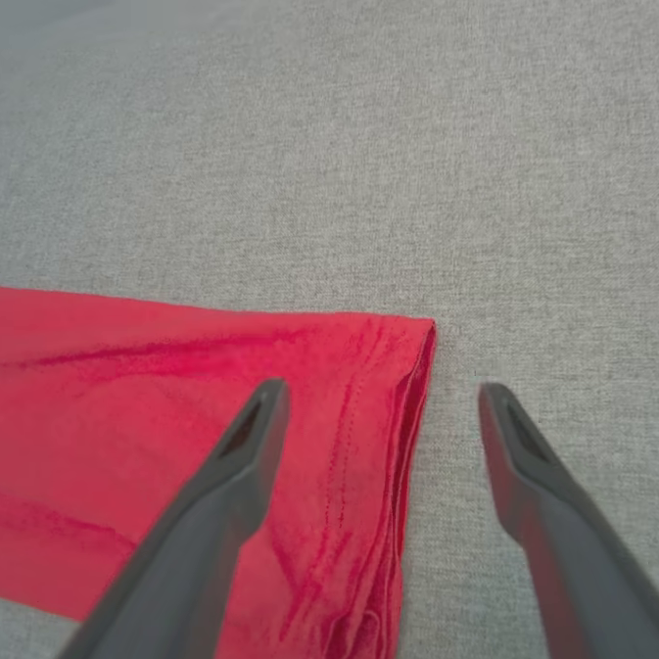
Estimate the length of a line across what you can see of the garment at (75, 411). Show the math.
True span ≈ 13.3 cm
Edge pixels: (48, 611), (92, 295)
Span in the image = √((92 - 48)² + (611 - 295)²) = 319 px
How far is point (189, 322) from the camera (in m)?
0.196
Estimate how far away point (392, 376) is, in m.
0.165
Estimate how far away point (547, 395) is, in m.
0.158
